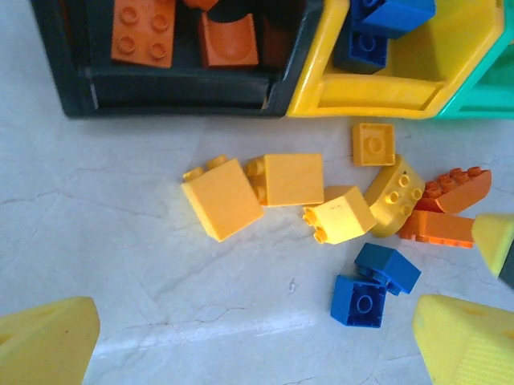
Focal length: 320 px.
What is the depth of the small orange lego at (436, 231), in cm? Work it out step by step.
Physical span ≈ 2.4 cm
Edge pixels: (435, 244), (438, 213)
Apparent span = sqrt((438 - 435)^2 + (244 - 213)^2) = 31 px
Depth = focal length * physical span / apparent span = 320 * 2.4 / 31 = 24.8 cm
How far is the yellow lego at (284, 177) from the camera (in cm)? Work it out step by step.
Physical span ≈ 3.1 cm
Edge pixels: (284, 154), (285, 204)
Apparent span = sqrt((285 - 284)^2 + (204 - 154)^2) = 50 px
Depth = focal length * physical span / apparent span = 320 * 3.1 / 50 = 19.8 cm
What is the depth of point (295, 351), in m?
0.229
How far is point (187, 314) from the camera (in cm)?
20.3
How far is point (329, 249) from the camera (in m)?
0.238
